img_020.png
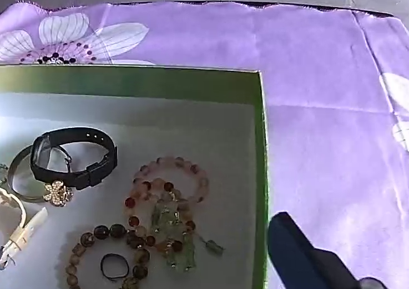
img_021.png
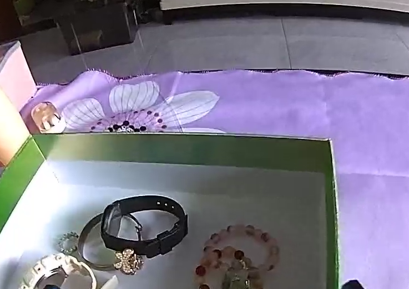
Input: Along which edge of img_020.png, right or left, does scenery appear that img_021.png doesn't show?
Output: Right
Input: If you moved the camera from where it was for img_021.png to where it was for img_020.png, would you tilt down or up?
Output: Down
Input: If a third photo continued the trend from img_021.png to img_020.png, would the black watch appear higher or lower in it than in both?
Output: Higher
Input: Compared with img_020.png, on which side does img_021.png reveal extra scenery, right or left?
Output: Left
